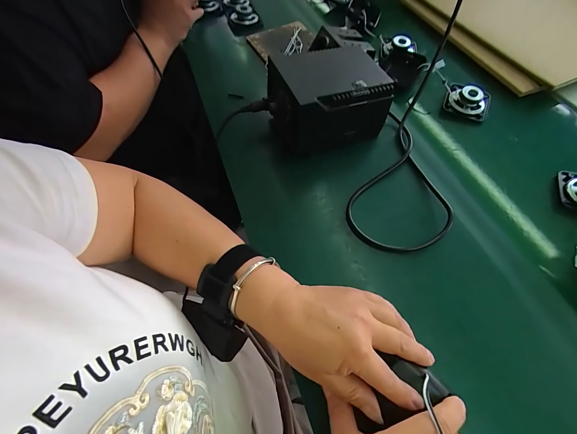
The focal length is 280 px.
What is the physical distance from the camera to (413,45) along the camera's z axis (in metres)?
0.532

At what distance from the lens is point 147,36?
1.805ft

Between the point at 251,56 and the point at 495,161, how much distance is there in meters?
0.515

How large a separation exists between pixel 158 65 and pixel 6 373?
59.9 cm

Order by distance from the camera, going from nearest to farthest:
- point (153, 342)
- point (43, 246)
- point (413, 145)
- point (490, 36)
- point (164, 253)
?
1. point (43, 246)
2. point (153, 342)
3. point (164, 253)
4. point (413, 145)
5. point (490, 36)

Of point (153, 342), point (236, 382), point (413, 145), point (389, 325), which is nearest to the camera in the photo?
point (153, 342)

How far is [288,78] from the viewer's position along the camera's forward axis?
18.24 inches

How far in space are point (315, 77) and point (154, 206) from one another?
0.335m

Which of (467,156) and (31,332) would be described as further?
(467,156)

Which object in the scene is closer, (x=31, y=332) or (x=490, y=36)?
(x=31, y=332)

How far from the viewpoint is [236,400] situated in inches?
11.62

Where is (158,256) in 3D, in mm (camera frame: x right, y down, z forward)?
(-124, 38, 266)

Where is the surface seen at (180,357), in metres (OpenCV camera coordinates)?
(-0.082, 0.107, 0.212)

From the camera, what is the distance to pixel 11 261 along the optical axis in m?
0.152

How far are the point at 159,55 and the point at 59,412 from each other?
619 mm

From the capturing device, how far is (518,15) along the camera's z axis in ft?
2.450

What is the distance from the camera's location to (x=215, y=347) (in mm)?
256

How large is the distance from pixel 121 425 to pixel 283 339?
0.112 meters

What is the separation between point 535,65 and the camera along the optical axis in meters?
0.838

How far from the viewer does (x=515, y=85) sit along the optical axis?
458mm

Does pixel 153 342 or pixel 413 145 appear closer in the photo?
pixel 153 342

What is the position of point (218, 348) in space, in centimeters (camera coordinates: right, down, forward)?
(-6.4, 11.9, 25.5)

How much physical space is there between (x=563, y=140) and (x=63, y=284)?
610mm
